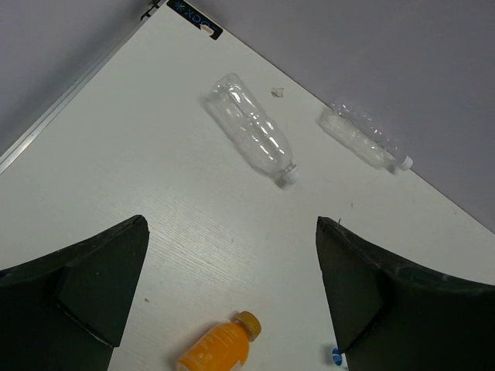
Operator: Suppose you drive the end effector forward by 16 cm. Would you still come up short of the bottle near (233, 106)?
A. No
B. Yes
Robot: B
